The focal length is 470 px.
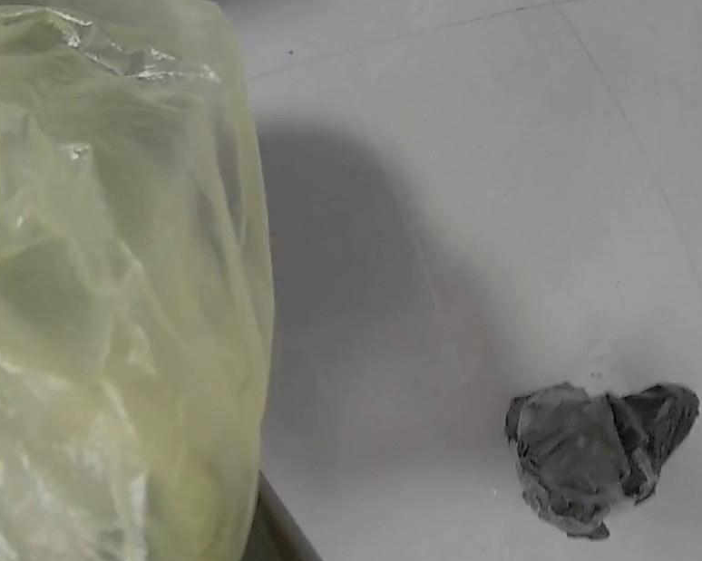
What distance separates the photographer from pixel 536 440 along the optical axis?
305mm

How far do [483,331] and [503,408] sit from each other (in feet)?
0.21

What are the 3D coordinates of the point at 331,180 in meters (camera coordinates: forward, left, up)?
(0.406, 0.015, 0.085)

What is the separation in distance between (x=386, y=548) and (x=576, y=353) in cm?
22.0

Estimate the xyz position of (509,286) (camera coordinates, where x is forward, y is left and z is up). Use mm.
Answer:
(410, -134, -7)

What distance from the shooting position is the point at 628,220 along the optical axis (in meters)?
0.44

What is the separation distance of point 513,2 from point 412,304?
1.145 ft

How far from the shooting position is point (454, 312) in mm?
400

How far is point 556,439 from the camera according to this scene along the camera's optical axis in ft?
0.90

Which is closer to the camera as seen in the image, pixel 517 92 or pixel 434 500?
pixel 434 500

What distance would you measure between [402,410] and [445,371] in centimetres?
4.6

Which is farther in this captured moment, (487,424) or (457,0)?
(457,0)

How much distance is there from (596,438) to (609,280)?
0.23 metres

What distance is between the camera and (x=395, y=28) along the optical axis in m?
0.44

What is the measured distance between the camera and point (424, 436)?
38.1 centimetres

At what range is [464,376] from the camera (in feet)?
1.29

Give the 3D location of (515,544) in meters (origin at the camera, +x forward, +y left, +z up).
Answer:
(0.377, -0.145, -0.215)

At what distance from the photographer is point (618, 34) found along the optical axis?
0.48 meters

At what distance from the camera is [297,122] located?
41.1 centimetres

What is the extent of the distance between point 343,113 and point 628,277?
0.992ft
